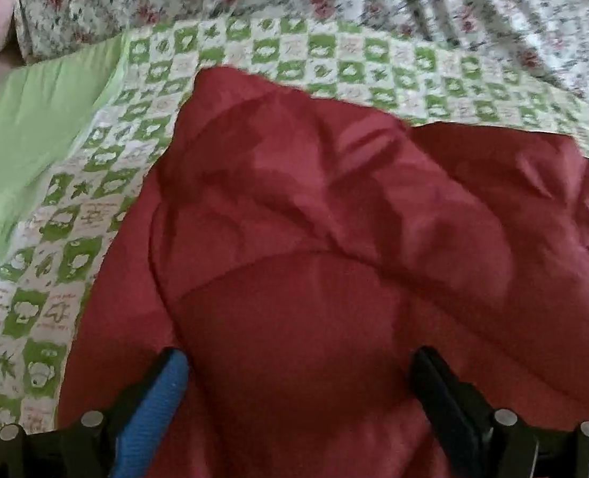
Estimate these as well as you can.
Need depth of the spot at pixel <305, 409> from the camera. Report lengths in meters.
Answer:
0.102 m
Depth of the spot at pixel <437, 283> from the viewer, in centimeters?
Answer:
12.8 cm
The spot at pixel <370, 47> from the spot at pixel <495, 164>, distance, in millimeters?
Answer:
334 mm
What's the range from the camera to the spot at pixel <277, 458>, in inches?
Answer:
3.7 in
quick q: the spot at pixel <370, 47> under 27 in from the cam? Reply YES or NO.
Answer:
YES
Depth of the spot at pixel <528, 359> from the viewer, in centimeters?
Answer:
10.5 cm
